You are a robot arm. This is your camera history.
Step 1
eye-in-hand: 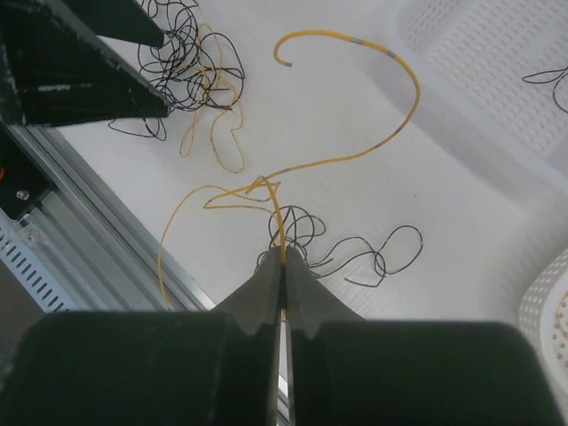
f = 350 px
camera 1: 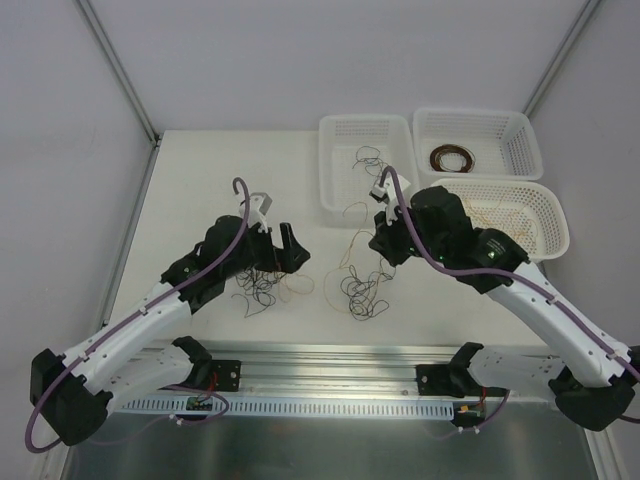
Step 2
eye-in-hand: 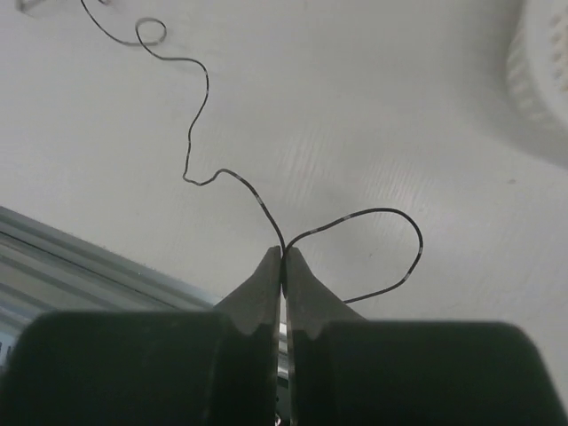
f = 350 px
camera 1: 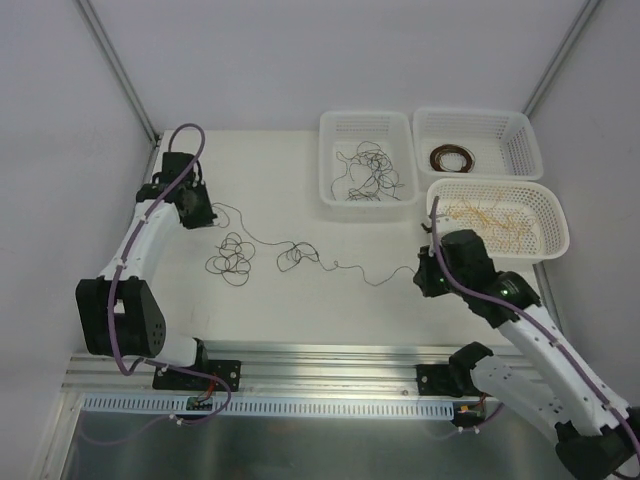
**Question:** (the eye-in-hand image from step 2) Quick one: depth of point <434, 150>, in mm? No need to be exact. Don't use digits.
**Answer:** Two hundred eighty-six millimetres

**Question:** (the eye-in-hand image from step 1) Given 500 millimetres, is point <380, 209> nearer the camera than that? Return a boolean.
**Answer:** True

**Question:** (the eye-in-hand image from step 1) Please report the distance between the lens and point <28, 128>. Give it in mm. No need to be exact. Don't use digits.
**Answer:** Four hundred fifty-four millimetres

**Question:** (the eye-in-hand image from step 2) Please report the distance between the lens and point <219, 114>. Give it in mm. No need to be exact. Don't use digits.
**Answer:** Three hundred five millimetres

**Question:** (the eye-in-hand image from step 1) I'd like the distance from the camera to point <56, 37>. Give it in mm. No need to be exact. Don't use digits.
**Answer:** One hundred seventy-four millimetres

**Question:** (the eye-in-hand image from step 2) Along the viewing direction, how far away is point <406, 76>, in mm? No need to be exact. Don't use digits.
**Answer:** Two hundred eighty-one millimetres

